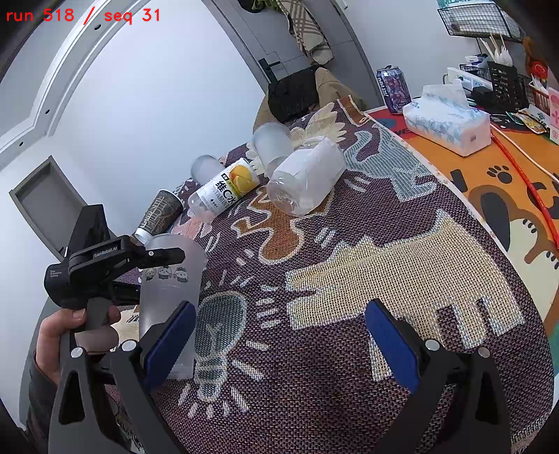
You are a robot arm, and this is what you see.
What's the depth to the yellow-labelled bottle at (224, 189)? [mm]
356 millimeters

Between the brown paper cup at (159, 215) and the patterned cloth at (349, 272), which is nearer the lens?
The patterned cloth

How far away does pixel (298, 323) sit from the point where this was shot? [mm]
170 millimeters

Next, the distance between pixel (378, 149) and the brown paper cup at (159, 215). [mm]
489 millimeters

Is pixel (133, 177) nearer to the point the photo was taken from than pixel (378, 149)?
No

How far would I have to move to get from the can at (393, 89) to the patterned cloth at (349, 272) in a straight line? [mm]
423 millimeters

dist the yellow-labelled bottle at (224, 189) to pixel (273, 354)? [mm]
284 millimeters

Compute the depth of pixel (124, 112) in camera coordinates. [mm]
1374 millimeters

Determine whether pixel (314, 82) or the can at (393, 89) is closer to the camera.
The can at (393, 89)

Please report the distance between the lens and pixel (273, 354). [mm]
159 millimeters

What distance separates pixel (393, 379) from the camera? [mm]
103 millimeters

